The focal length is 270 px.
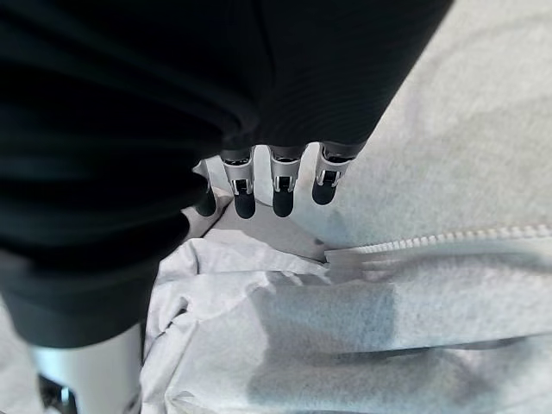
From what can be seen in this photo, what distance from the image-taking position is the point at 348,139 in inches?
3.57

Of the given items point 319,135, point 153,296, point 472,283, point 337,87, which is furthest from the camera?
point 153,296

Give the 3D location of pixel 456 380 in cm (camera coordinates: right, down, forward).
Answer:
(7.7, 6.4, 10.8)

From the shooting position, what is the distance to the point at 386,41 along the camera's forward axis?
54 millimetres

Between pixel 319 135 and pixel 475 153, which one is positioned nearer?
pixel 319 135

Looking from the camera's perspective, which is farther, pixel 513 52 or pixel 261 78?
pixel 513 52

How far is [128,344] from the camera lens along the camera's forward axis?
0.225 feet

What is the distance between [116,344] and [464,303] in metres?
0.13

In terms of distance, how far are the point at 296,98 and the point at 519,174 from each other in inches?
3.99

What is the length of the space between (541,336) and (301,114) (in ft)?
0.39

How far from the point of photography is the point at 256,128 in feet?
0.26

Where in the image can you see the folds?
(344, 346)

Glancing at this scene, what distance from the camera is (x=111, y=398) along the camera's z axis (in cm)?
7.3

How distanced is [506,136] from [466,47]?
5.5 centimetres

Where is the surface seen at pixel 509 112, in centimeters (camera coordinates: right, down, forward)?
(10.3, -4.5, 11.3)

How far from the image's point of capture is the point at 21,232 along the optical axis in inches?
1.93

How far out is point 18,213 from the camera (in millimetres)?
47

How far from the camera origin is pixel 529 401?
9.5cm
